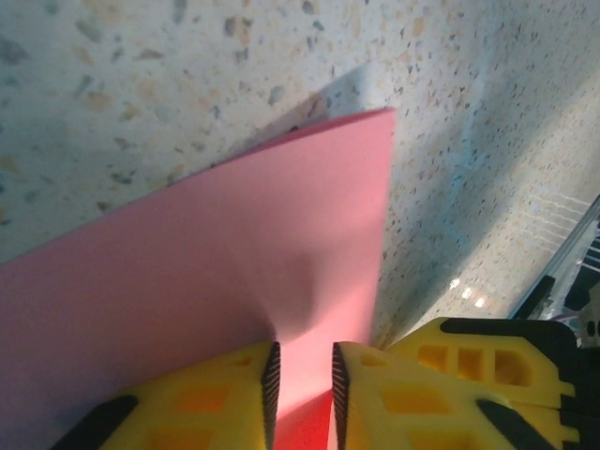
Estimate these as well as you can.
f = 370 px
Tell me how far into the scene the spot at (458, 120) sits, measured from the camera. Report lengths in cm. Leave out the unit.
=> 11.3
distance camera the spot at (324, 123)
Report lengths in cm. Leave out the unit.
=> 7.3
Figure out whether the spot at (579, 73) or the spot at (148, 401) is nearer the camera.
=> spot at (148, 401)
